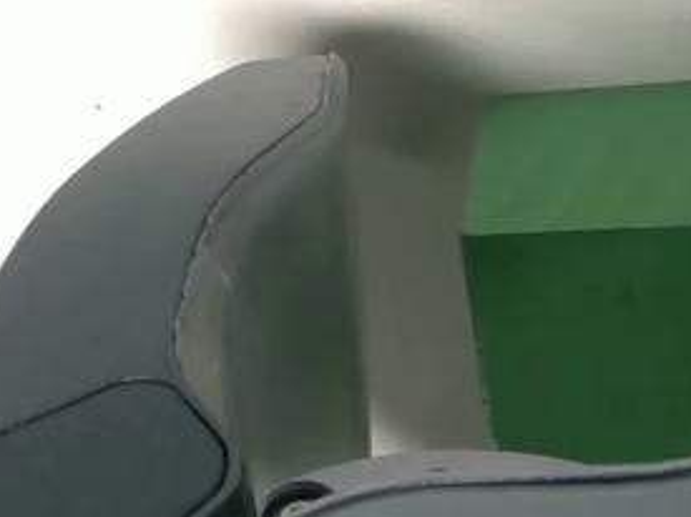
- Q: distance between the spot at pixel (360, 199) and the green cube at (631, 279), in cm? Roughly is fine. Reply in plain English.
- The distance is about 6 centimetres.
- The spot at pixel (647, 405) — depth, in cm? Roughly is fine. Reply in plain English.
- Looks like 13 centimetres.
- Give the depth of the green cube at (631, 279) relative to the camera. I need it in cm. Roughly is fine. Reply in plain English.
- 12 centimetres or so.
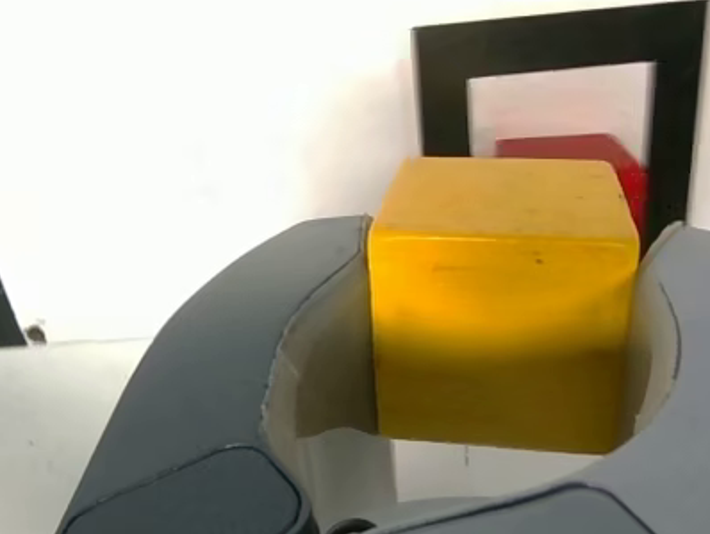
- Q: distance between the yellow cube at (503, 300) and the red cube at (562, 147), in cm? Roughly is fine. Reply in plain English.
- The distance is about 15 centimetres.
- The red cube at (562, 147) — depth, in cm? Roughly is fine. Reply in plain English.
- Looks like 24 centimetres.
- Give the depth of the yellow cube at (503, 300) relative to the camera. I need it in cm. Roughly is fine. Reply in plain English.
- 10 centimetres or so.
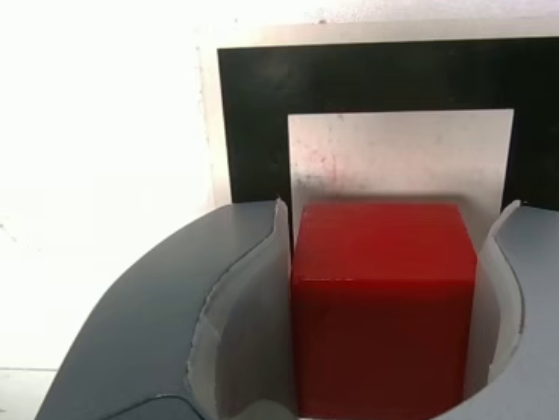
- Q: distance between the red cube at (382, 308) and the spot at pixel (46, 103), in cm? Roughly is fine. Reply in plain English.
- The distance is about 11 centimetres.
- The red cube at (382, 308) — depth, in cm? Roughly is fine. Reply in plain English.
- Looks like 12 centimetres.
- Give the depth of the spot at pixel (361, 337) relative to the camera. I need it in cm. Roughly is fine. Reply in plain English.
- 13 centimetres or so.
